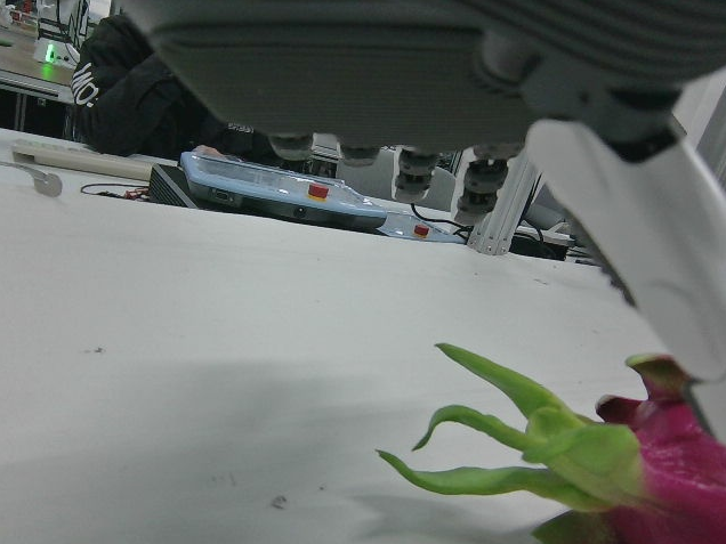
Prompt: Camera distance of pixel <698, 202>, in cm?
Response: 7.5

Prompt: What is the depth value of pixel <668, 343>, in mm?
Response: 86

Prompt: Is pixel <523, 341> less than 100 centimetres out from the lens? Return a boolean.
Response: True

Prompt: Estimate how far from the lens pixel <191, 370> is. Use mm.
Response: 300

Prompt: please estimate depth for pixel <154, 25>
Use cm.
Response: 8.3

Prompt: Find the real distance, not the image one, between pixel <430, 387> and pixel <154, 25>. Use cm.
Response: 31.5

